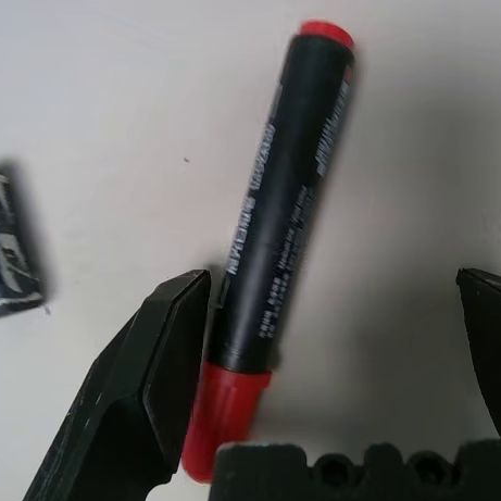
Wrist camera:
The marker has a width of 18 mm.
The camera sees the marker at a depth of 114 mm.
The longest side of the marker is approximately 128 mm.
